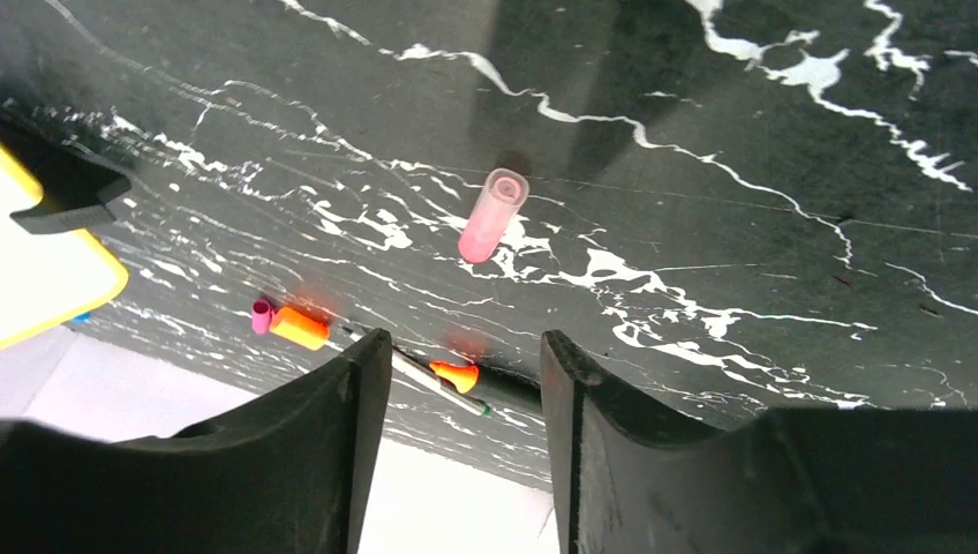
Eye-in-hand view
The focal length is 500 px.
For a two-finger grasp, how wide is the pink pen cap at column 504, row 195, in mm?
11 mm

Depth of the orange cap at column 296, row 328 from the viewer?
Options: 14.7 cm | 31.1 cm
31.1 cm

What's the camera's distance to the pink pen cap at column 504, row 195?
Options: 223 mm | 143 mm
143 mm

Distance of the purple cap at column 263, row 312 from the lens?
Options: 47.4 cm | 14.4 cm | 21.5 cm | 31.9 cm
31.9 cm

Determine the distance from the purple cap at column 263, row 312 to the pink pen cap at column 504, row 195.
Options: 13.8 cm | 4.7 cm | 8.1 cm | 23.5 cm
23.5 cm

